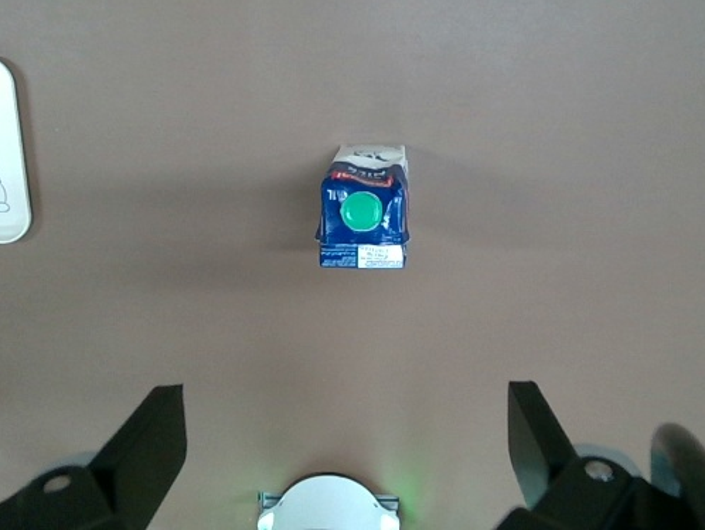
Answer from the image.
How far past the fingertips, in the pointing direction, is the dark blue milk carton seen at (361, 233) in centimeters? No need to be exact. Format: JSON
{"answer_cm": 27}
